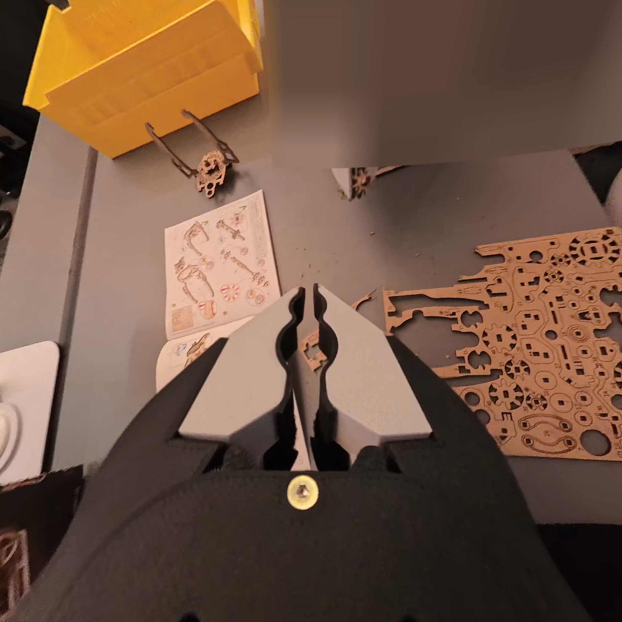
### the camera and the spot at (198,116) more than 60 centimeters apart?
no

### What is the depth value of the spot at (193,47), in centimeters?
30.0 centimeters

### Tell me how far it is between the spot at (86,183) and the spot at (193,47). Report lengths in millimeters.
279 millimeters

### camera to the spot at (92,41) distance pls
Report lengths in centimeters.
42.3 centimeters

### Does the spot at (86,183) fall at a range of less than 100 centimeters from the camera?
yes

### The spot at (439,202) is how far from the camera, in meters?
0.253 meters

